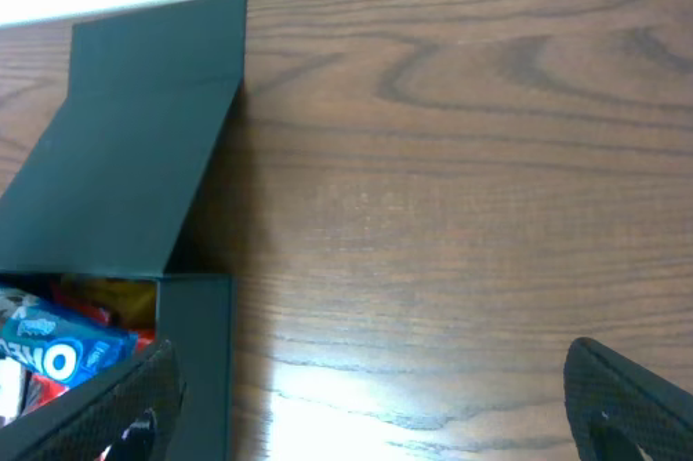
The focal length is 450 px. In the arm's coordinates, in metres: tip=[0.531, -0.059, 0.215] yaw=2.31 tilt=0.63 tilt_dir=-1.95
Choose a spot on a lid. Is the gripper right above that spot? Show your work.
Lid: at (91, 206)
Where the gripper would land: (465, 302)
Error right in the image ≈ -0.271 m
Error up in the image ≈ 0.067 m
Image right, in the arm's axes = (cos(yaw), sin(yaw)) = (cos(2.31), sin(2.31)) = (-0.674, 0.739)
Image up, in the arm's axes = (-sin(yaw), cos(yaw)) = (-0.739, -0.674)
Move = error right × image right + error up × image up = -0.271 × (-0.674, 0.739) + 0.067 × (-0.739, -0.674) = (0.133, -0.245) m
Target = tip + move = (0.531, -0.059) + (0.133, -0.245) = (0.664, -0.304) m
Length of the move = √(0.133² + (-0.245)²) = 0.279 m
Lined up (within 0.02 m)? 0.279 ≥ 0.02, so no
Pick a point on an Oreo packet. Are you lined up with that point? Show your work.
Oreo packet: at (36, 331)
Where the gripper would land: (465, 302)
Error right in the image ≈ -0.268 m
Error up in the image ≈ -0.021 m
Image right, in the arm's axes = (cos(yaw), sin(yaw)) = (cos(2.31), sin(2.31)) = (-0.674, 0.739)
Image up, in the arm's axes = (-sin(yaw), cos(yaw)) = (-0.739, -0.674)
Move = error right × image right + error up × image up = -0.268 × (-0.674, 0.739) + (-0.021) × (-0.739, -0.674) = (0.196, -0.184) m
Target = tip + move = (0.531, -0.059) + (0.196, -0.184) = (0.727, -0.243) m
Length of the move = √(0.196² + (-0.184)²) = 0.269 m
Lined up (within 0.02 m)? 0.269 ≥ 0.02, so no
